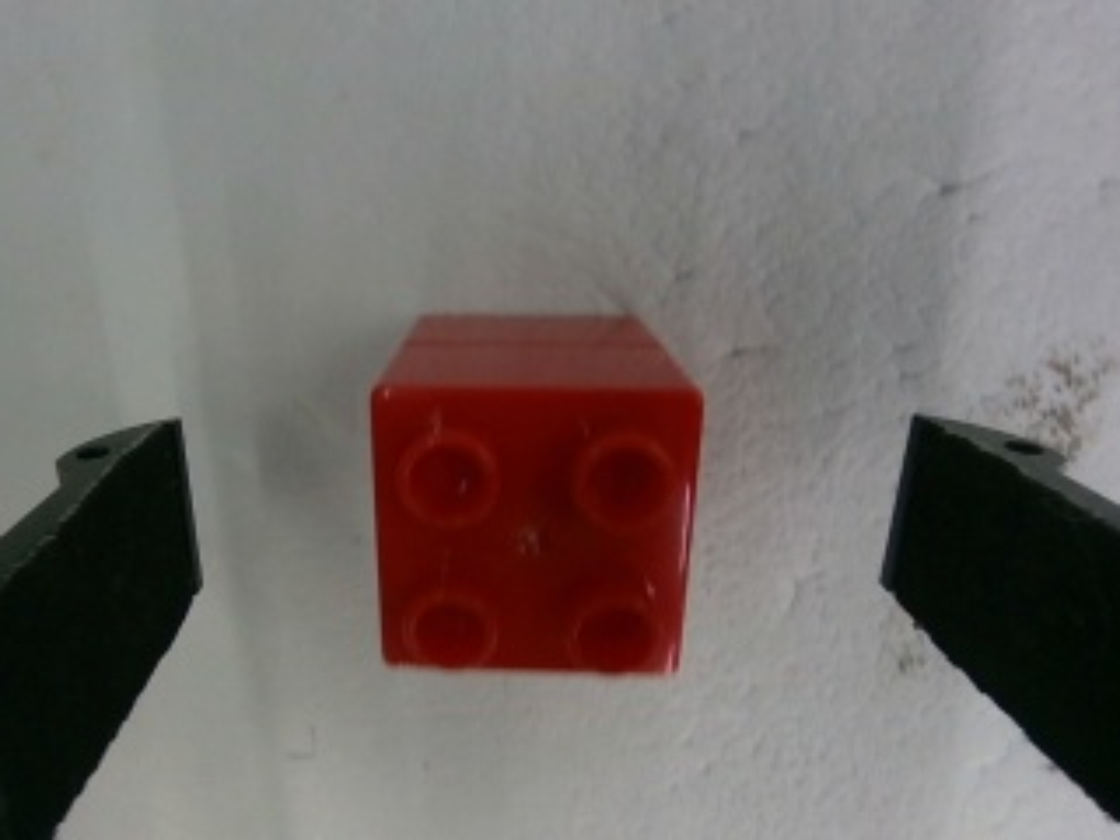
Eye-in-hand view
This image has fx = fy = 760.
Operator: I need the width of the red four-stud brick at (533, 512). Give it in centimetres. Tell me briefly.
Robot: The red four-stud brick at (533, 512) is approximately 3.3cm in width.
